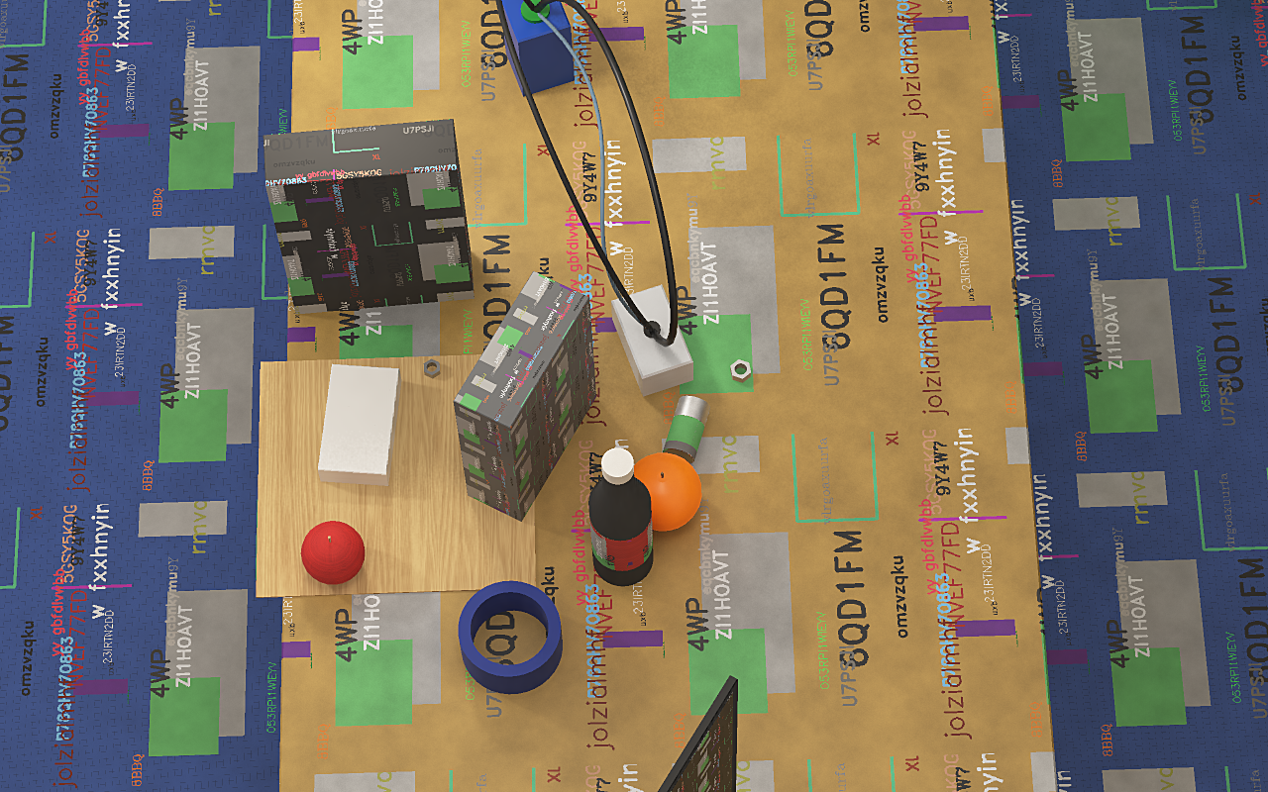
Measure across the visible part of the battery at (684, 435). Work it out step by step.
Real span ~ 6.4 cm
Edges: (678, 456), (696, 397)
Span in the image = sqrt((696 - 678)**2 + (456 - 397)**2) = 62 px
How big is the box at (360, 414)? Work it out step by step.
Real span ~ 12.3 cm
Edges: (352, 483), (366, 367)
Span in the image = sqrt((366 - 352)**2 + (483 - 367)**2) = 117 px
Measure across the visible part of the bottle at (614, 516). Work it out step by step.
Real span ~ 5.9 cm
Edges: (590, 518), (651, 515)
Span in the image = sqrt((651 - 590)**2 + (518 - 515)**2) = 61 px
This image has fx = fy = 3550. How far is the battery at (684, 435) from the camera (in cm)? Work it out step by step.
Distance from the camera = focal length * real span / span in the image = 3550 * 6.4 / 62 = 366.5 cm
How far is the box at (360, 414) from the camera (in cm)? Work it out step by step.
Distance from the camera = focal length * real span / span in the image = 3550 * 12.3 / 117 = 373.2 cm
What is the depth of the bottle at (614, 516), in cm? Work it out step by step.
Distance from the camera = focal length * real span / span in the image = 3550 * 5.9 / 61 = 343.4 cm
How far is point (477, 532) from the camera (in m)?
3.53
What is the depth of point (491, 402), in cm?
334.5
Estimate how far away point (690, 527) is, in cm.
353.0
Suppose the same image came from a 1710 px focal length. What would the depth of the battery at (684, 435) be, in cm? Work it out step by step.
Distance from the camera = focal length * real span / span in the image = 1710 * 6.4 / 62 = 176.5 cm
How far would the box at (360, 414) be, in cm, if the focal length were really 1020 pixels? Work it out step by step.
Distance from the camera = focal length * real span / span in the image = 1020 * 12.3 / 117 = 107.2 cm
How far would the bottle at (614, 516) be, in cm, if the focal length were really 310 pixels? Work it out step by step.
Distance from the camera = focal length * real span / span in the image = 310 * 5.9 / 61 = 30.0 cm
